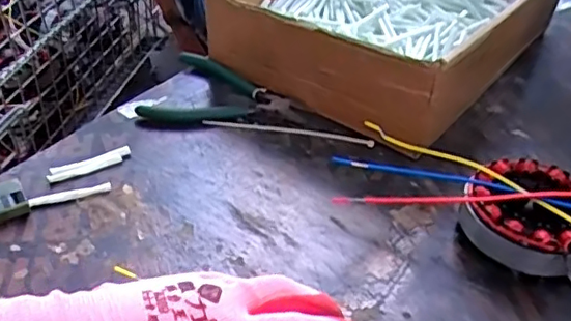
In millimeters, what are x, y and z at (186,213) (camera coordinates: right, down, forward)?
(-74, 40, 445)

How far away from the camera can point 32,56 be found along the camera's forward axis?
3.320 ft

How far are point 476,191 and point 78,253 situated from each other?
0.279 meters

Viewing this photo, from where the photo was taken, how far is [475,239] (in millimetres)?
435

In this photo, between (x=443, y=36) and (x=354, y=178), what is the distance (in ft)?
0.626

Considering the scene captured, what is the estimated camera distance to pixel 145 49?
1502 millimetres

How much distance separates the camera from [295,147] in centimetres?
51.1

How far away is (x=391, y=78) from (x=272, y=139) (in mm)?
111

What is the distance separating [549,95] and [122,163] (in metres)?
0.407

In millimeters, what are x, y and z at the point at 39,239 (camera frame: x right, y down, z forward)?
(-176, 57, 418)

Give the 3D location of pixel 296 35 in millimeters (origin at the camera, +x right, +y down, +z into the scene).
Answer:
(9, -107, 514)

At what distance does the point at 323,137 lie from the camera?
0.527 metres

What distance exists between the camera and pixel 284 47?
0.528m

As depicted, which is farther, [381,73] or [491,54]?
[491,54]

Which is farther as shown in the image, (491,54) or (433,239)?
(491,54)

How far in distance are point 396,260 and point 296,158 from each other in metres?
0.120

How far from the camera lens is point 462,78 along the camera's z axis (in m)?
0.503

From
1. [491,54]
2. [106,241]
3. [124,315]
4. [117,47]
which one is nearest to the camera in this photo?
[124,315]

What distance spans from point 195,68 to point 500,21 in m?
0.279

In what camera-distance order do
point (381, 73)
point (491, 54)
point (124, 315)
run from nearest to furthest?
point (124, 315) → point (381, 73) → point (491, 54)

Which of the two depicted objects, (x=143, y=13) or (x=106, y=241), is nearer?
(x=106, y=241)

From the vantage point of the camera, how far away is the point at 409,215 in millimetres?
461

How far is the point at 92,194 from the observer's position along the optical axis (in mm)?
451
